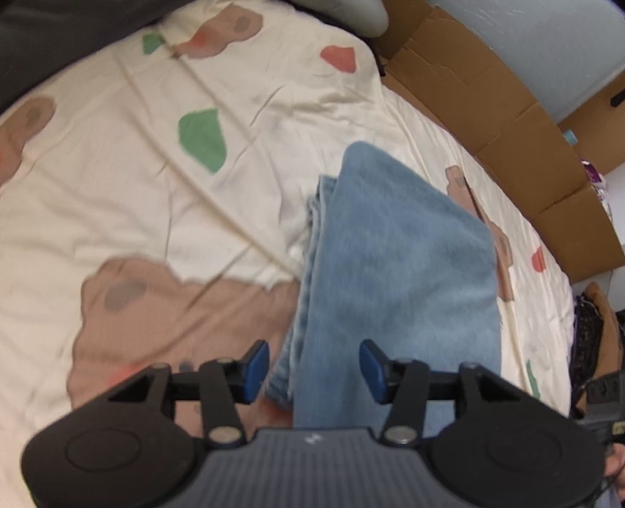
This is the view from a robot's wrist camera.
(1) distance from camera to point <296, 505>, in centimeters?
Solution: 4 centimeters from the camera.
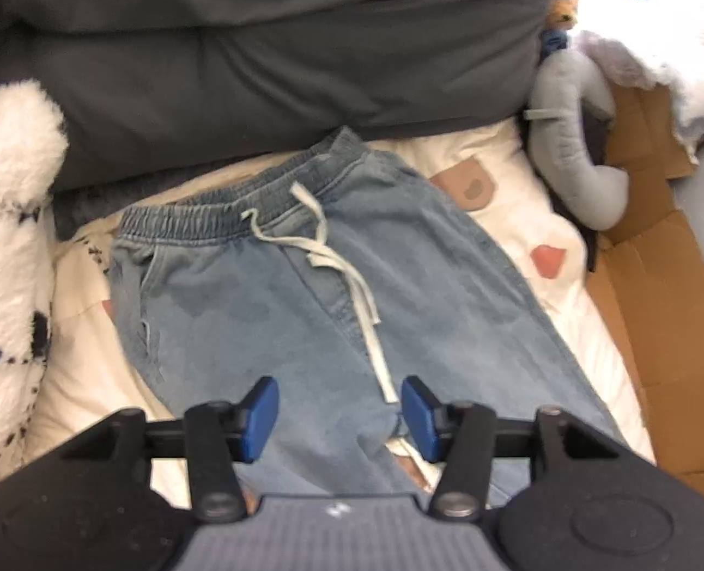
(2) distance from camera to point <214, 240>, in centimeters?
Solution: 40 centimeters from the camera.
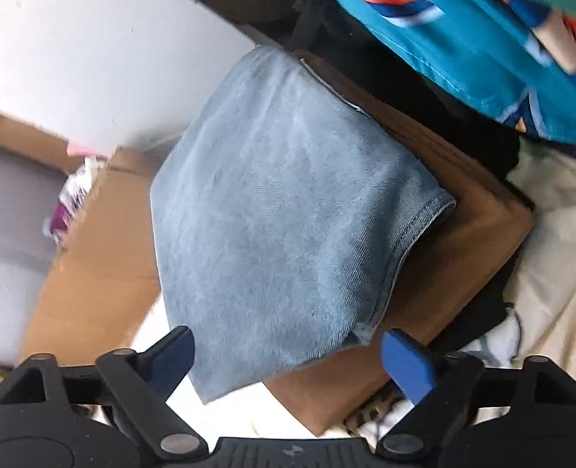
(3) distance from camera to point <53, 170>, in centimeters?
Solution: 75 centimeters from the camera.
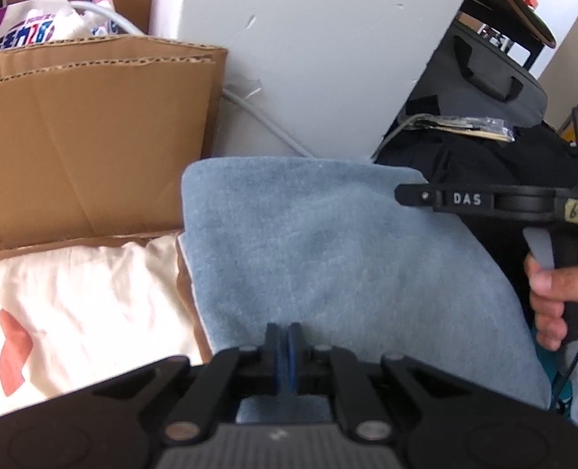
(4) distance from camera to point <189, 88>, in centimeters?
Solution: 19 centimeters from the camera.
